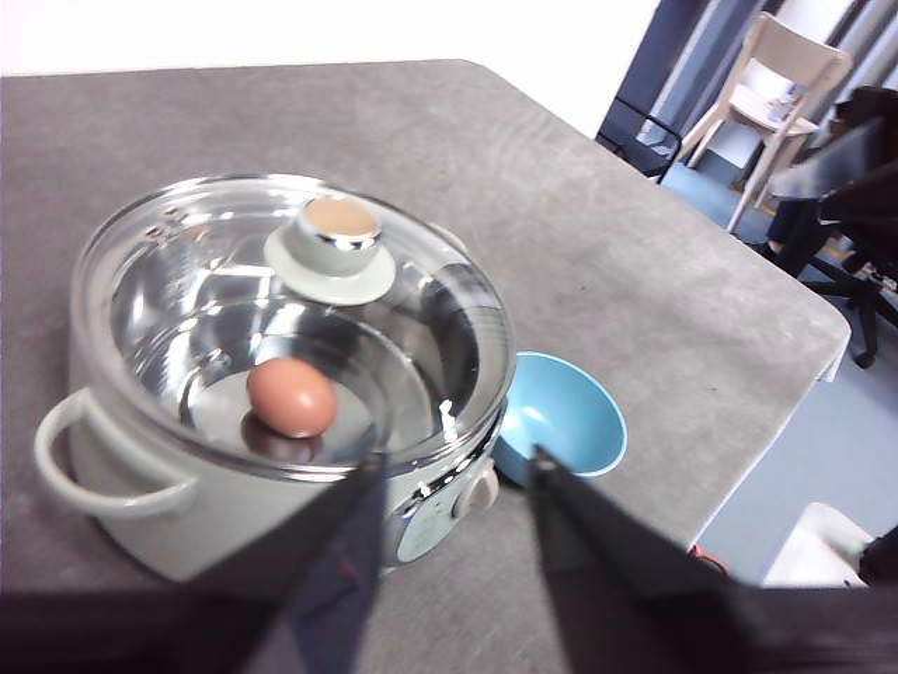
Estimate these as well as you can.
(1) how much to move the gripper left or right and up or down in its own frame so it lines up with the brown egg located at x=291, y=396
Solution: Move the gripper 3.9 inches to the left and 3.6 inches down.
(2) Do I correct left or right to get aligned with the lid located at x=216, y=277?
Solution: Left for the lid located at x=216, y=277.
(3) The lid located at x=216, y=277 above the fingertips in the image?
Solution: Yes.
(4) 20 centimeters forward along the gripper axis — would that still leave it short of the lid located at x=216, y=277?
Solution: Yes.
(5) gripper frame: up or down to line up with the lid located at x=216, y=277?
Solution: To aim directly at the lid located at x=216, y=277, the end effector must shift, in its own frame, down.
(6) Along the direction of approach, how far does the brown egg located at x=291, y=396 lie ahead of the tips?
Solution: It's 8.7 inches.
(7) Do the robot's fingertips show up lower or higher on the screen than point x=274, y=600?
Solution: The robot's fingertips are higher in the image.
